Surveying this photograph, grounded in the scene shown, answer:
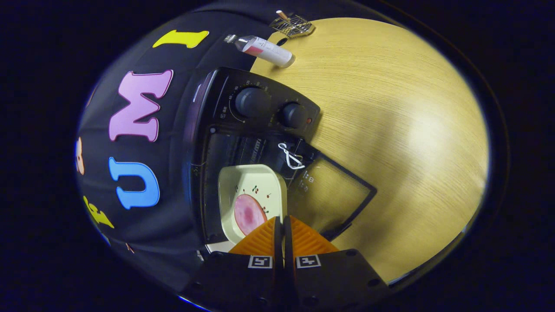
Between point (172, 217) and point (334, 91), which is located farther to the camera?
point (172, 217)

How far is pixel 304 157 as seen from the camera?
8.45 inches

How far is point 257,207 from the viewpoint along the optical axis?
0.181 m

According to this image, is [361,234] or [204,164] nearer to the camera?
[204,164]

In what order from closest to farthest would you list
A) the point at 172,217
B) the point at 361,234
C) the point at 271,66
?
the point at 361,234
the point at 271,66
the point at 172,217

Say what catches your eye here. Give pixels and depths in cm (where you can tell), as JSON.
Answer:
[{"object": "black toaster oven", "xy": [242, 130], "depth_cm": 15.1}, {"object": "wooden table", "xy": [390, 130], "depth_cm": 15.7}, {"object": "wire rack", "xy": [292, 25]}, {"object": "bottle", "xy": [264, 50]}, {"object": "cream plate", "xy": [254, 183], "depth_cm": 19.1}]

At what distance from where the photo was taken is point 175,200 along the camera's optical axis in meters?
0.611

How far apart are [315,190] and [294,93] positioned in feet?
0.635

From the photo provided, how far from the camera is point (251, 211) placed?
188mm

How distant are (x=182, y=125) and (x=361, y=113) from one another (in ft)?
2.139

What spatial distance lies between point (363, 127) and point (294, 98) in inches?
4.60

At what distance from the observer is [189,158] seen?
13.4cm

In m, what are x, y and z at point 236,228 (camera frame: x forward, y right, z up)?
(0.214, -0.079, -0.133)

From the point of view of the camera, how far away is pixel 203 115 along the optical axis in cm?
11.5

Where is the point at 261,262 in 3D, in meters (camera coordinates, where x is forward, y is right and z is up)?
(0.061, -0.011, -0.066)

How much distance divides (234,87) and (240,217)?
20.6 centimetres

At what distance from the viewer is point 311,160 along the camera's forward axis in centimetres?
21.2

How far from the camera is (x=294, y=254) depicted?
0.249ft
